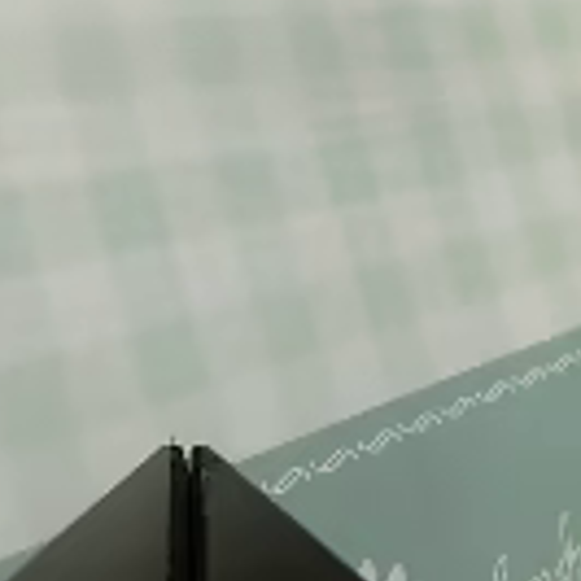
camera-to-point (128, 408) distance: 49.4 centimeters
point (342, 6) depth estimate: 64.3 centimeters
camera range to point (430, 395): 61.8 centimeters
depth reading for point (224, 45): 57.9 centimeters
